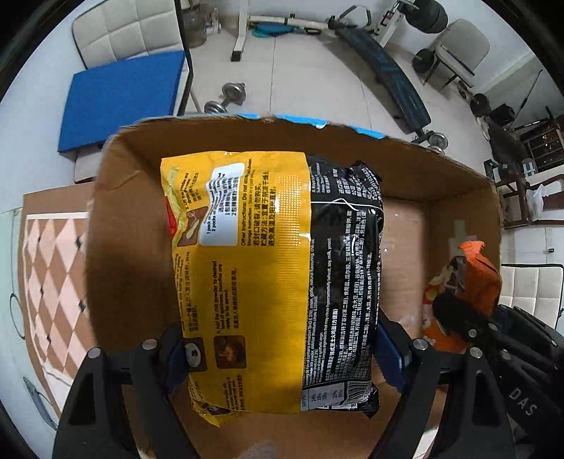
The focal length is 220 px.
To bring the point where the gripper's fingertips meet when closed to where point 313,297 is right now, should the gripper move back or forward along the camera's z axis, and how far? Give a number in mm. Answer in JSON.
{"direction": "back", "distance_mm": 49}

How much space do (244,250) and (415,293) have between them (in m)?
0.242

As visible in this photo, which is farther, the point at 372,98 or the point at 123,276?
the point at 372,98

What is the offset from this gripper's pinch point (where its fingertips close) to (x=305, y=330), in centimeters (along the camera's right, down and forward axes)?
(0.9, 0.2, -5.0)

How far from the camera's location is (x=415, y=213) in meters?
0.236

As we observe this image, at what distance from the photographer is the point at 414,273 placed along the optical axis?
0.231 meters

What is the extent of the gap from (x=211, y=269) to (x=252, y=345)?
0.033m

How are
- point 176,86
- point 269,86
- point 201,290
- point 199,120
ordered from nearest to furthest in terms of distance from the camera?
point 201,290
point 199,120
point 176,86
point 269,86

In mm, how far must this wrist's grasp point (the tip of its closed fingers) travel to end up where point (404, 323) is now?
191

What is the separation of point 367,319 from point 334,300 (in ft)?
0.063

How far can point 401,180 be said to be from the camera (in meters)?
0.176

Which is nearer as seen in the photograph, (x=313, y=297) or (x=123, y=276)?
(x=313, y=297)

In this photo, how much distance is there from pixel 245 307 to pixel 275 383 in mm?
37

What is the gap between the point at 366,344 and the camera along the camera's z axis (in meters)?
0.085

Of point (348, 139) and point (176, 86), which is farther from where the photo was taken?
point (176, 86)

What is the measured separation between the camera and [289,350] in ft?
0.260

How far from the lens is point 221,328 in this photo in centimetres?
7.6

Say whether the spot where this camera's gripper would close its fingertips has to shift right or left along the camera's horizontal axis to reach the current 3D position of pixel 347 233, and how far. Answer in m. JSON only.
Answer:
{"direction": "right", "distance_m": 0.026}

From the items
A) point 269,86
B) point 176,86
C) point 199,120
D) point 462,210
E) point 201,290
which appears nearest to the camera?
point 201,290

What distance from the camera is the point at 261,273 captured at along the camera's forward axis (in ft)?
0.260

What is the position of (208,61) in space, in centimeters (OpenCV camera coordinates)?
(-48.1, -113.4, 97.6)

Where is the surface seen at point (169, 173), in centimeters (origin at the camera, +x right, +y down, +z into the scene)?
(-5.3, -3.1, 8.8)

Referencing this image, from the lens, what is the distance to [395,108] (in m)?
1.117

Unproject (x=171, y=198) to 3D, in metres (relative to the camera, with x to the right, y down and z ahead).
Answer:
(-0.051, -0.018, 0.087)

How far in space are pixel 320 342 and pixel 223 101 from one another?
1.185 m

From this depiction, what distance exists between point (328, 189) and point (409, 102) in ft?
4.777

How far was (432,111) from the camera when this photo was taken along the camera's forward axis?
117.6 centimetres
